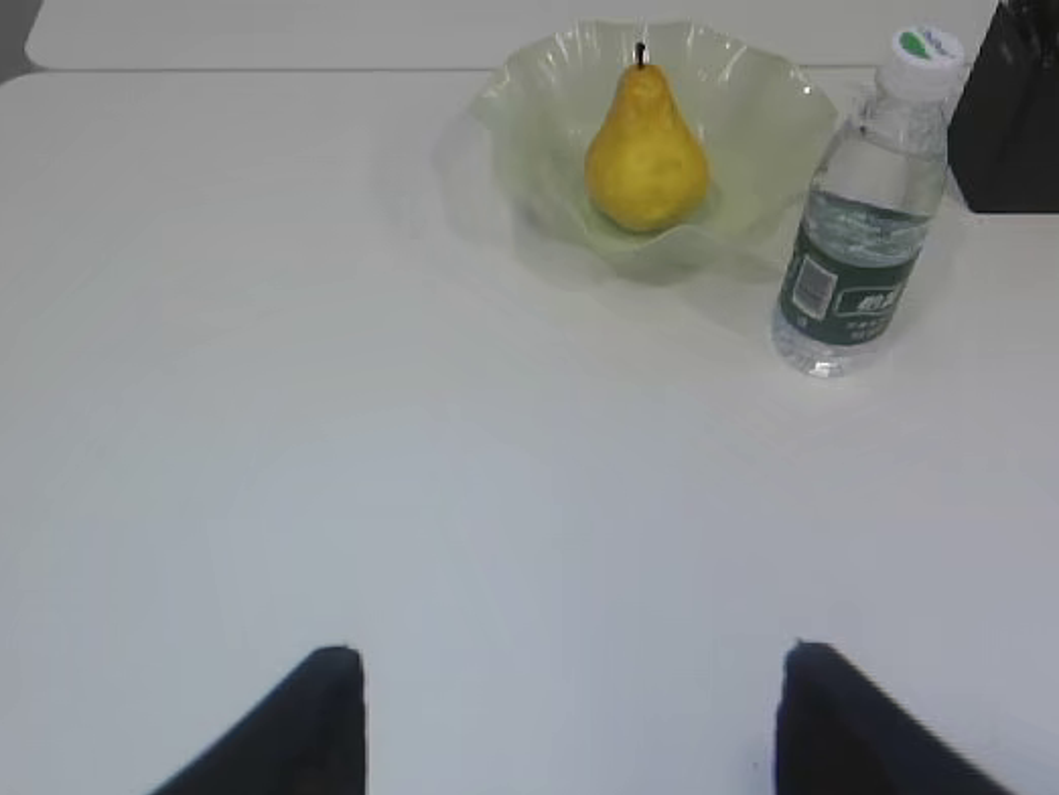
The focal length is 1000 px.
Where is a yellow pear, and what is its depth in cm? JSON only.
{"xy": [648, 155], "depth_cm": 56.9}
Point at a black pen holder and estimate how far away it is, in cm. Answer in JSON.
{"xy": [1053, 104], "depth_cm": 57.2}
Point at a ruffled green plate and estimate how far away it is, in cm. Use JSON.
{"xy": [522, 122], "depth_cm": 62.5}
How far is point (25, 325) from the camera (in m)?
0.551
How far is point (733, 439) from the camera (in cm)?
51.9
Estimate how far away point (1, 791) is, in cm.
39.6
